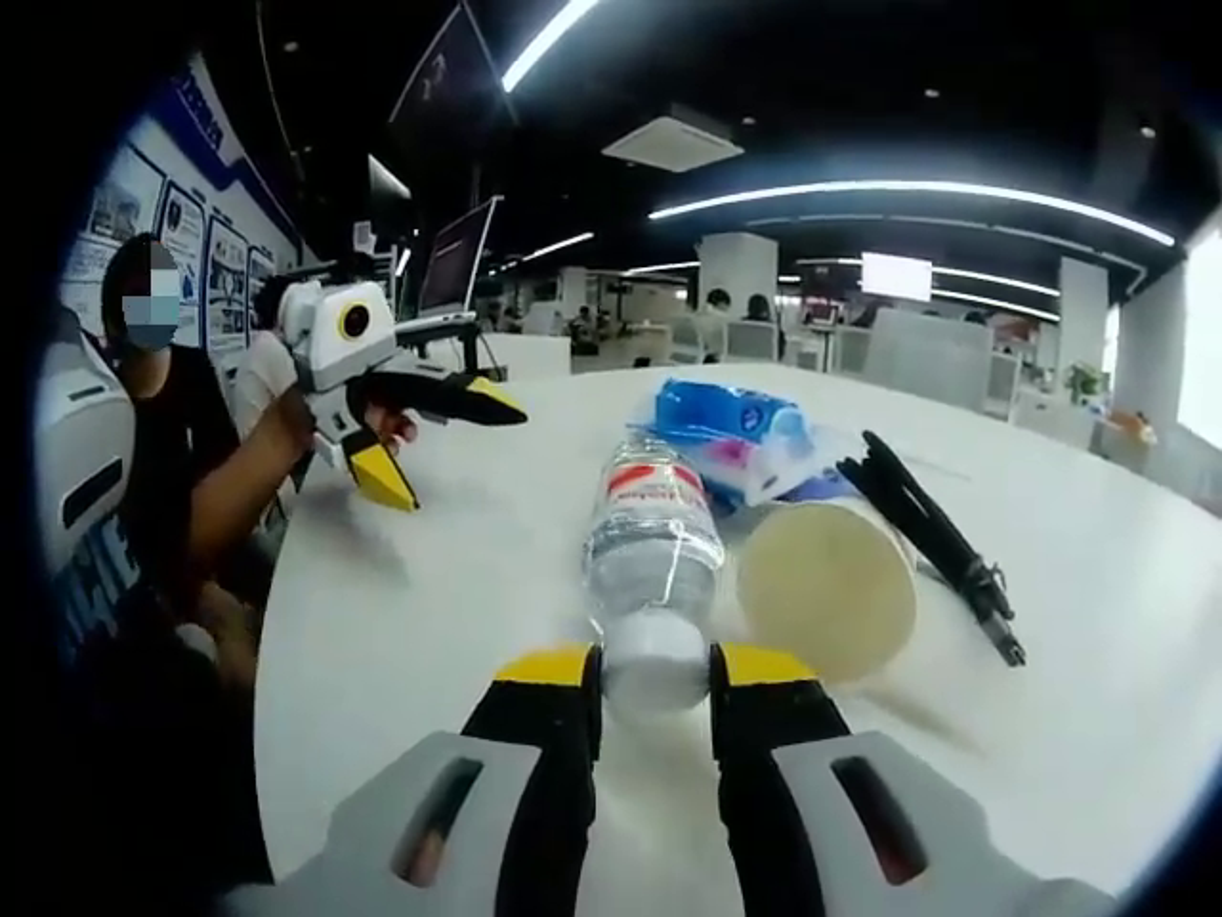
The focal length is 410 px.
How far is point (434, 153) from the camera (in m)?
2.545
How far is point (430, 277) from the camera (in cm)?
84.6
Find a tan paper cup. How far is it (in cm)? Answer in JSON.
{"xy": [825, 568], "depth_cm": 13.3}
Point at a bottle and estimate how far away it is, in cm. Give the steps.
Pixel: (655, 553)
Endpoints: (585, 567), (717, 584)
Size in the image = √((717 - 585)² + (584 - 567)²) = 133 px
Physical size ≈ 5.0 cm
Depth = focal length · physical size / size in the image = 410 · 5.0 / 133 = 15.4 cm
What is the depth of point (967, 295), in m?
3.688
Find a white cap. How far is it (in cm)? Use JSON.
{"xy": [655, 654], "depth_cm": 10.6}
